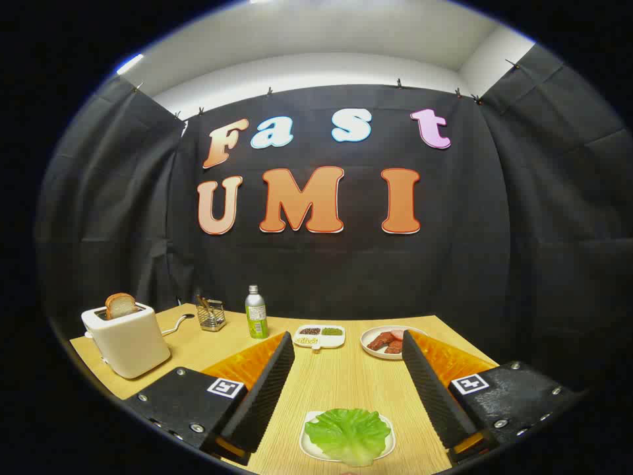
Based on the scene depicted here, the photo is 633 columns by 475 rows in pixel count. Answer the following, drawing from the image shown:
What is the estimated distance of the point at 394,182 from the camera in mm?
824

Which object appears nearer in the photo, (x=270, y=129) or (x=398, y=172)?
(x=398, y=172)

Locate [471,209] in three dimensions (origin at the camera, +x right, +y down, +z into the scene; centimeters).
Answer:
(64.2, -14.5, 73.0)

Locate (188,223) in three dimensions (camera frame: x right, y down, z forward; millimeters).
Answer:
(-767, -99, 1120)

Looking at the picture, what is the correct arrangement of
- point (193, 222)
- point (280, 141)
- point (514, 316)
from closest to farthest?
1. point (514, 316)
2. point (280, 141)
3. point (193, 222)

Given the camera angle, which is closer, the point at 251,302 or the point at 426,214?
the point at 251,302

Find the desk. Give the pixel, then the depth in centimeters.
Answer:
(341, 382), 37.9 centimeters

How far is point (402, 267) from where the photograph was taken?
81.4 centimetres

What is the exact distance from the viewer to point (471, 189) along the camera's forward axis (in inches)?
28.89

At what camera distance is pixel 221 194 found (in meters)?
1.031

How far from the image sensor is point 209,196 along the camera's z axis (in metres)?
1.056

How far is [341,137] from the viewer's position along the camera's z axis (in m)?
0.885

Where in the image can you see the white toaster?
(126,340)

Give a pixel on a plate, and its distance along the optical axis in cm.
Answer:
(370, 338), 59.1 cm

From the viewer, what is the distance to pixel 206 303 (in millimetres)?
630

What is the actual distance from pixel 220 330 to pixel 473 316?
3.355 feet

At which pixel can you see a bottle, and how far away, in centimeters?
(256, 312), 61.8 centimeters

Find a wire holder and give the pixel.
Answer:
[210, 315]

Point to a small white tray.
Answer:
[313, 452]

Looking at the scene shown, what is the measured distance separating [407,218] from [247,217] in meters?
0.710

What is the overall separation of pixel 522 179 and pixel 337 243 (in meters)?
0.896

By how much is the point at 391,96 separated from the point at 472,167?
23.25 inches

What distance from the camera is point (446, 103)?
767 mm
